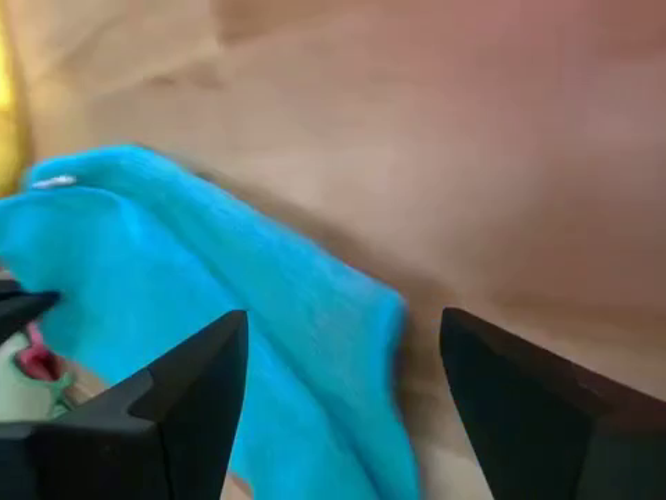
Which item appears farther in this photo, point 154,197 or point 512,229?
point 154,197

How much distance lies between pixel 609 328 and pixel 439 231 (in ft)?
0.148

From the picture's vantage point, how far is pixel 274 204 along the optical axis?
16.4cm

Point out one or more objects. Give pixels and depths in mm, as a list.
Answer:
- teal towel (188, 278): 203 mm

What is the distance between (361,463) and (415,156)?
0.108 meters

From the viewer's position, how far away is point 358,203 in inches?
5.50

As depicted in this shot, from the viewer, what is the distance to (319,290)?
0.501ft

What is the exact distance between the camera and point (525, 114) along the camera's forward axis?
10.4 centimetres

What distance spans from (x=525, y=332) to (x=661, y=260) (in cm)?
3.4

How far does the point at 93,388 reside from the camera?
0.349 m

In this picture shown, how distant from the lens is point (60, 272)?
246mm

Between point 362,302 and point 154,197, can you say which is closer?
point 362,302

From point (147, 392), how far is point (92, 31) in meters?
0.228

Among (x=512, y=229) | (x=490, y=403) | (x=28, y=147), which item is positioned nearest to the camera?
(x=490, y=403)

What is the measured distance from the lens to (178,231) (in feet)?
0.650

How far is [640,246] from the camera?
0.316ft

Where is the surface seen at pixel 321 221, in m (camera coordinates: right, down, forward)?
(-0.004, -0.010, 0.151)

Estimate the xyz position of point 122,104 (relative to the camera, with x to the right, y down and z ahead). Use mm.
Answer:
(-105, -73, 218)
